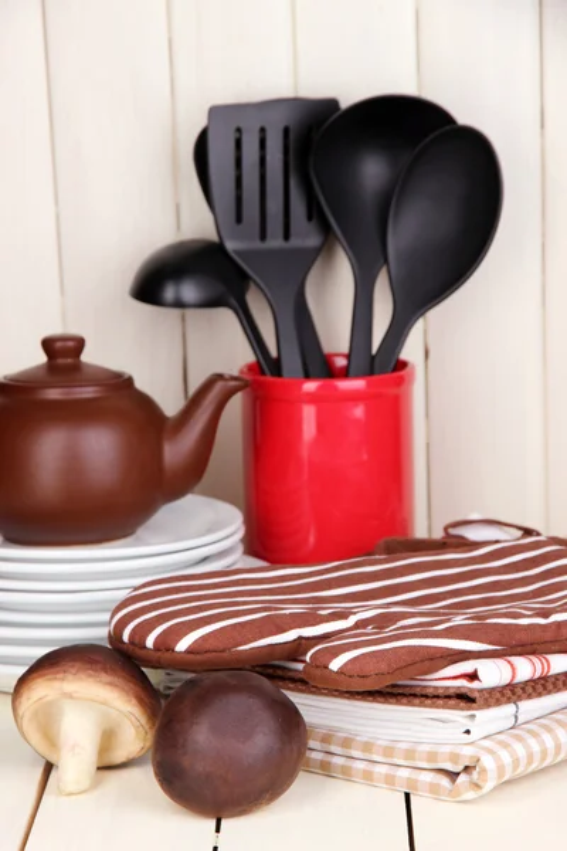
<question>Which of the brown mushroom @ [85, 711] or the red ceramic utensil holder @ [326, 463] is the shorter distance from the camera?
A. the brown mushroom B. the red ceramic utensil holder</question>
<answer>A</answer>
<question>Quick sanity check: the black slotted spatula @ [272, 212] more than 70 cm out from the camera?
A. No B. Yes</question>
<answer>B</answer>
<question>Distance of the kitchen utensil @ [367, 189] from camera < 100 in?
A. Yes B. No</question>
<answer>A</answer>
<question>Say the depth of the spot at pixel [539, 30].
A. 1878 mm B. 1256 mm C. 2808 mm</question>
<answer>B</answer>
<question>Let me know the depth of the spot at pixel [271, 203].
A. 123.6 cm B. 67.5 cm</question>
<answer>A</answer>
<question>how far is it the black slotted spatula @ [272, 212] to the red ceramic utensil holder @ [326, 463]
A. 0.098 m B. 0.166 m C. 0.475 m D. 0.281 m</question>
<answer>B</answer>
